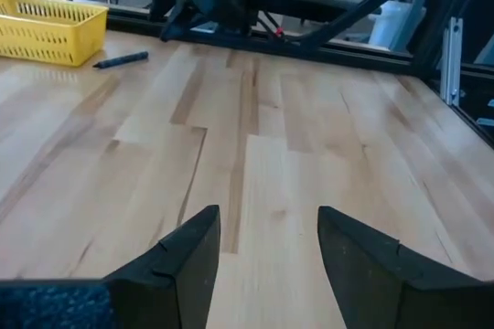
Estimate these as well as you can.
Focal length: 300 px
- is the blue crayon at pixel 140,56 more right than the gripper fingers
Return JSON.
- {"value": false}
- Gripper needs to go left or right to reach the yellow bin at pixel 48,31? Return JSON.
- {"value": "left"}
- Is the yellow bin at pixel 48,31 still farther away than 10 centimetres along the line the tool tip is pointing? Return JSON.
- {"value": true}
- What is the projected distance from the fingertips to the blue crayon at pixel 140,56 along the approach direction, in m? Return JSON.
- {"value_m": 0.374}
